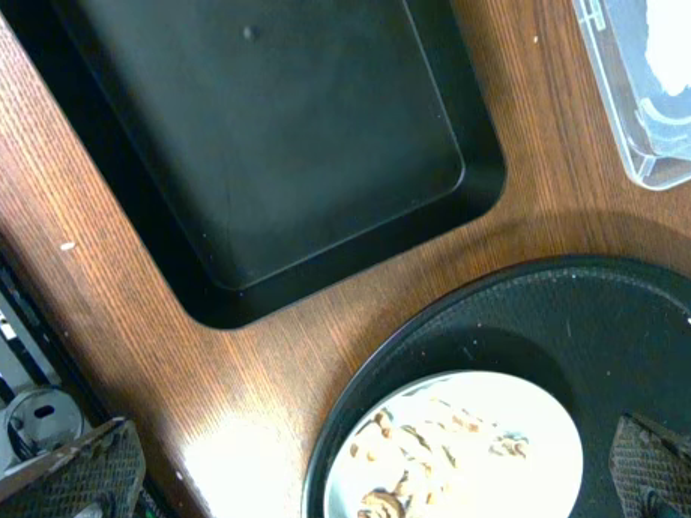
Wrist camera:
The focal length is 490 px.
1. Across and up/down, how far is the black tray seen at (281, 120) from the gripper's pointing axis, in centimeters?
The in-plane displacement from the gripper axis to the black tray seen at (281, 120) amounts to 5.6 cm to the left and 2.7 cm up.
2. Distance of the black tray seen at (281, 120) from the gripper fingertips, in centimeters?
The distance from the fingertips to the black tray seen at (281, 120) is 22.3 cm.
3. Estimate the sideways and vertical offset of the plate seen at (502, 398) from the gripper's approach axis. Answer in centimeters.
Aligning the claw with the plate seen at (502, 398) in the gripper's frame takes 8.5 cm to the right and 15.7 cm down.
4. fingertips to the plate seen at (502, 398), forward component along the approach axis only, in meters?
The approach-axis offset between the TCP and the plate seen at (502, 398) is 0.196 m.
